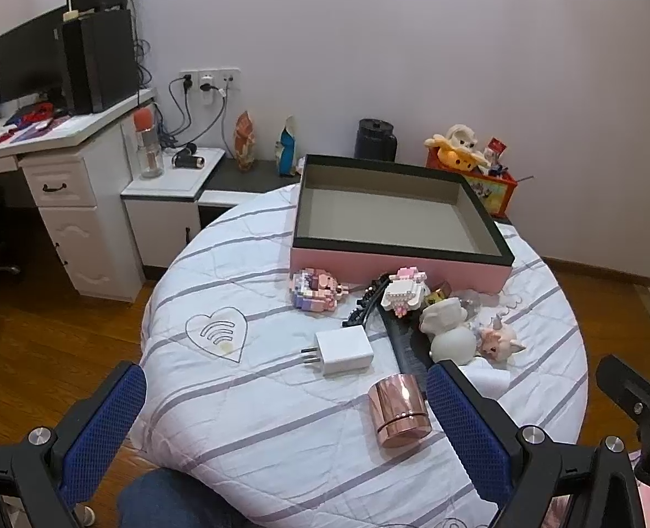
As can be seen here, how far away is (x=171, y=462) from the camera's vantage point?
258mm

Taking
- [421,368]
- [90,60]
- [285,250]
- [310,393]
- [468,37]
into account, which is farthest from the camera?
[468,37]

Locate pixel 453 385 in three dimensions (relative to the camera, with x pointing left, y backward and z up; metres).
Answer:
(-0.041, -0.096, -0.037)

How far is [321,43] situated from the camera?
3.508ft

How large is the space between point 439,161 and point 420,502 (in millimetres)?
1138

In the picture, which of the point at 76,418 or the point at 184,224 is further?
the point at 184,224

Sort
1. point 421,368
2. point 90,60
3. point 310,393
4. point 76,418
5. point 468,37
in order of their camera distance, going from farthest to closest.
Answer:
point 468,37 → point 90,60 → point 421,368 → point 310,393 → point 76,418

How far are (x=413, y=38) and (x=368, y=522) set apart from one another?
4.485ft

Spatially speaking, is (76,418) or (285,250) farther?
(285,250)

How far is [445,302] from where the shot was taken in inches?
12.45

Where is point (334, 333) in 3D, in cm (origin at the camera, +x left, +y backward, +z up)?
(-1.0, -32.9, -6.8)

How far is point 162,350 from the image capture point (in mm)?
308

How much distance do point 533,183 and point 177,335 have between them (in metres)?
1.648

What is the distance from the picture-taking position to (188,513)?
0.791ft

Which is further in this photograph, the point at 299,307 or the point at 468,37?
the point at 468,37

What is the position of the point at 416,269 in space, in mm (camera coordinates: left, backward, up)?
(-103, -372, -6)

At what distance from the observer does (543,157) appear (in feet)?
4.246

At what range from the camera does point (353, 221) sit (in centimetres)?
50.7

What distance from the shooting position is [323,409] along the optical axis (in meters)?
0.283

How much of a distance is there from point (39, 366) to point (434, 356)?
1384 mm

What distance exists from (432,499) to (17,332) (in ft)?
5.355

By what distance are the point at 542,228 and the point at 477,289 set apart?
1.496m

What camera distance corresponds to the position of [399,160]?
4.484 ft
